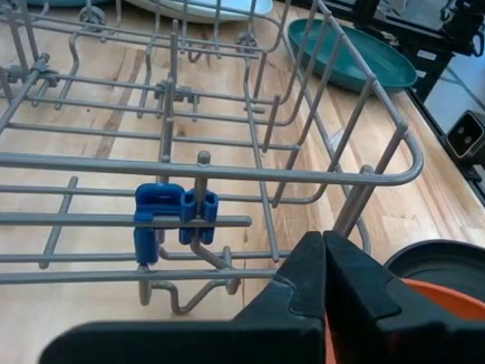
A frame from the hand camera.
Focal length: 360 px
The straight-line distance between the gripper tips and the black plate at (453, 265) is 21.1 cm.
The hand-frame displacement from the fingertips to the rack at (44, 77) is 20.8 cm left, 3.9 cm up and 20.3 cm forward.
